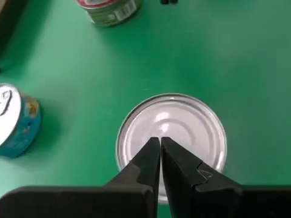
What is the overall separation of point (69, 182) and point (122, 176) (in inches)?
6.30

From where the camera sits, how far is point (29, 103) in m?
0.224

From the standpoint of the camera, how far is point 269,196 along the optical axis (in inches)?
1.37

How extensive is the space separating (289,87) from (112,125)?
16.9cm

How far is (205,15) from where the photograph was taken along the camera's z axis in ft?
0.740

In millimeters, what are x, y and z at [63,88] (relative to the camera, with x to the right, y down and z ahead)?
(-103, -25, 244)

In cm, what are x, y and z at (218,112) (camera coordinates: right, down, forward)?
(6.7, 0.3, 18.2)

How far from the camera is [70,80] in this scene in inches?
9.66

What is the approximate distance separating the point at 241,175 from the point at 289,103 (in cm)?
7.5

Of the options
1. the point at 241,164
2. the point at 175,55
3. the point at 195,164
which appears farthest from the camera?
the point at 175,55

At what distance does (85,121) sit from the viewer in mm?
217

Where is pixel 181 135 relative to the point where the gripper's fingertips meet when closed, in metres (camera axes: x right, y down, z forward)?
(0.017, -0.001, 0.033)

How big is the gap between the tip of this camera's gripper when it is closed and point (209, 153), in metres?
0.047

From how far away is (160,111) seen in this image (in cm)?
15.0

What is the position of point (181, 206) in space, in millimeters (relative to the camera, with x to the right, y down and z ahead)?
(12, 34, 69)

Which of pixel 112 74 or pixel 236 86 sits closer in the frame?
pixel 236 86

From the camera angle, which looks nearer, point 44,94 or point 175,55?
point 175,55

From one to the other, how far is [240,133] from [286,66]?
0.254 feet

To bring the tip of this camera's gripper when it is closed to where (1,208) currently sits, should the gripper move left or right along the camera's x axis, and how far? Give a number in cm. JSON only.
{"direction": "left", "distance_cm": 3.5}

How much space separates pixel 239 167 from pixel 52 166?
0.184 m

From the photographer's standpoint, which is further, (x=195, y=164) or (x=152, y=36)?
(x=152, y=36)

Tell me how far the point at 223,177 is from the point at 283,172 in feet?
0.406

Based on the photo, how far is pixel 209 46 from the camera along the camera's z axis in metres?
0.210

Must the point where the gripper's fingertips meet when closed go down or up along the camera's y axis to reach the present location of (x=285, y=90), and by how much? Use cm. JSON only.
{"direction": "up", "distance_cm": 3.6}

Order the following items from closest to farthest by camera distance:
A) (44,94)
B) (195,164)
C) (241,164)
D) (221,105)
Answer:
(195,164) → (241,164) → (221,105) → (44,94)

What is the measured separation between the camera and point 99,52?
24.9 cm

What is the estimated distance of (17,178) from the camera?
0.215 metres
